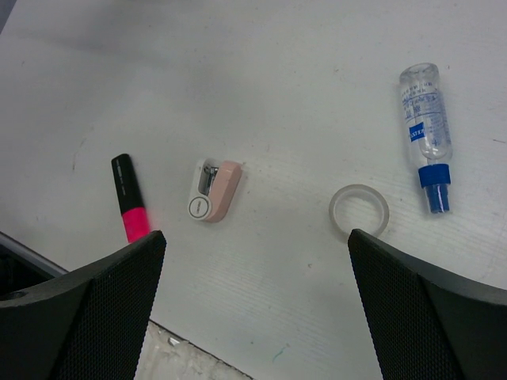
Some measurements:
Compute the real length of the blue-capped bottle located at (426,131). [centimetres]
13.1 cm
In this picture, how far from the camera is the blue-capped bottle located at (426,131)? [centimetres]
25.4 cm
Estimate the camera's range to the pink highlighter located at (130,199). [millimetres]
340 mm
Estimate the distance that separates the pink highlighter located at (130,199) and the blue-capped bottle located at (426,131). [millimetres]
298 mm
